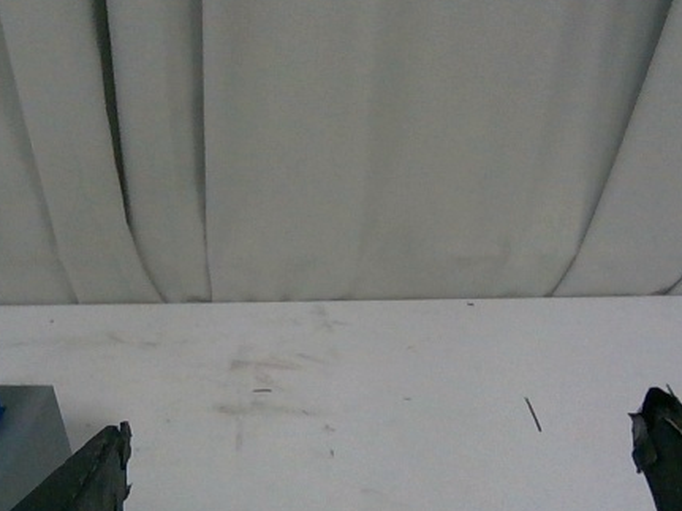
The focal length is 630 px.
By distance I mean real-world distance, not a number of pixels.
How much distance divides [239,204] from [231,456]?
8.28 inches

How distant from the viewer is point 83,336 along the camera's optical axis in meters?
0.559

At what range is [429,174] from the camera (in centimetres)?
53.8

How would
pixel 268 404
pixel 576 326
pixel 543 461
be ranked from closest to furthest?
pixel 543 461, pixel 268 404, pixel 576 326

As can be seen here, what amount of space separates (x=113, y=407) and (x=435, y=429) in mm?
249

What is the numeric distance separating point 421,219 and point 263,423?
22.6 cm

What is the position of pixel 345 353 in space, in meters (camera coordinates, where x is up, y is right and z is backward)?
(-0.085, 0.004, -0.545)

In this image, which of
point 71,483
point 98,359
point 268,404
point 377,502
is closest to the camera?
point 71,483

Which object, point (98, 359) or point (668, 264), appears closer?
point (98, 359)

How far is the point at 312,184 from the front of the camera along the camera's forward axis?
533 mm

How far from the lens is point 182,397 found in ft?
1.607

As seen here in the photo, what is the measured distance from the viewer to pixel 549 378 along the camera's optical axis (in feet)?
1.714

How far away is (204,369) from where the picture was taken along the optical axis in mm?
522

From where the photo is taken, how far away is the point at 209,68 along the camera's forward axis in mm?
463

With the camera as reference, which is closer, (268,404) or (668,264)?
(268,404)

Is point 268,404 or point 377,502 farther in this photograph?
point 268,404

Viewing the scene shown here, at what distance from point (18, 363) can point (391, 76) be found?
39.1 cm

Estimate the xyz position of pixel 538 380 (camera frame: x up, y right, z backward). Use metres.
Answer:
(-0.103, 0.162, -0.520)

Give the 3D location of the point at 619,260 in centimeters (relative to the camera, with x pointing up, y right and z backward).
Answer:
(-0.5, 26.0, -60.3)

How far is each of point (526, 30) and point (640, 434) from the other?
0.426 metres

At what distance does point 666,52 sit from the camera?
1.579ft

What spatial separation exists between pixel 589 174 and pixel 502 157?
0.080 meters

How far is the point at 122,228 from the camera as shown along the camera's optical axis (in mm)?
532
